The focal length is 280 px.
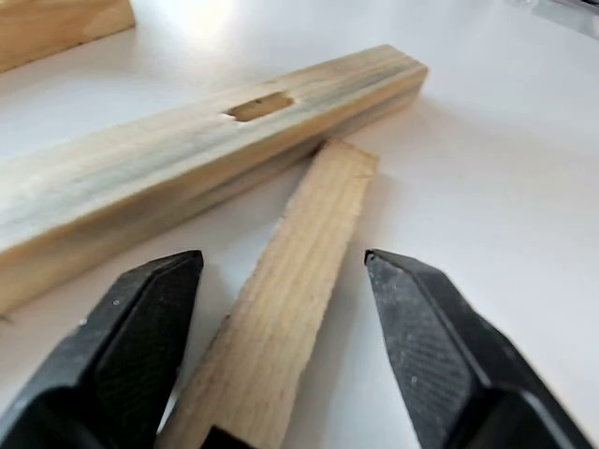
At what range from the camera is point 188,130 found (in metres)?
0.101

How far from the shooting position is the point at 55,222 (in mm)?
74

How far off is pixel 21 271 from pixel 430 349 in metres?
0.103

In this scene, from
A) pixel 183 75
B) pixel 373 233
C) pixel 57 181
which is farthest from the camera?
pixel 183 75

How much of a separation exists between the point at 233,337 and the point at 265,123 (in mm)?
79

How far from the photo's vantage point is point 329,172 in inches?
4.52

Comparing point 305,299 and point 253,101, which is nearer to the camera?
point 305,299

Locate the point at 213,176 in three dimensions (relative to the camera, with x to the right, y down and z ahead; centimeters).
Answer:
(-2.9, -2.3, 9.9)

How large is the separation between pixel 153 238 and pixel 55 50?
0.143 meters

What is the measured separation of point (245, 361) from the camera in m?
0.073

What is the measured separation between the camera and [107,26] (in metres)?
0.166

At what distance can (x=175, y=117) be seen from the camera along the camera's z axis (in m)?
0.104

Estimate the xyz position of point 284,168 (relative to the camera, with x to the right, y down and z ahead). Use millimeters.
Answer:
(-5, -32, 126)

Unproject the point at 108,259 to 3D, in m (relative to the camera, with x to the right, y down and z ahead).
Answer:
(-0.061, 0.006, 0.092)

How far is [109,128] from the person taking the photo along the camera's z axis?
9.6cm

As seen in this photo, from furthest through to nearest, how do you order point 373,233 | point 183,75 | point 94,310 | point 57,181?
1. point 183,75
2. point 373,233
3. point 57,181
4. point 94,310

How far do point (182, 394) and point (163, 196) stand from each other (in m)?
0.058

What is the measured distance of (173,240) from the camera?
0.332ft

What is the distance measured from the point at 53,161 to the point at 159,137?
1.22 inches

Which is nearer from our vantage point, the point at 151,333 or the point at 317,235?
the point at 151,333

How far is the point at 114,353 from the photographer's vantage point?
0.178 feet

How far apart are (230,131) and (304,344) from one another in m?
0.078

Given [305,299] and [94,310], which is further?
[305,299]
